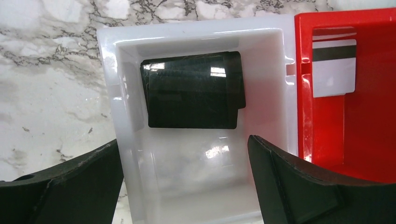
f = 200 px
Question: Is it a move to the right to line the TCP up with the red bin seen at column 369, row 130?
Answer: yes

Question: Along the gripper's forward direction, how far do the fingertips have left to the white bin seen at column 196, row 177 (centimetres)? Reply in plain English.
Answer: In the pointing direction, the distance still to close between the jaws and the white bin seen at column 196, row 177 is 0.7 centimetres.

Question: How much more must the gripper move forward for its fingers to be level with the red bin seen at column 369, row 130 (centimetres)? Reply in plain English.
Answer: The approach-axis offset between the TCP and the red bin seen at column 369, row 130 is 3.9 centimetres.

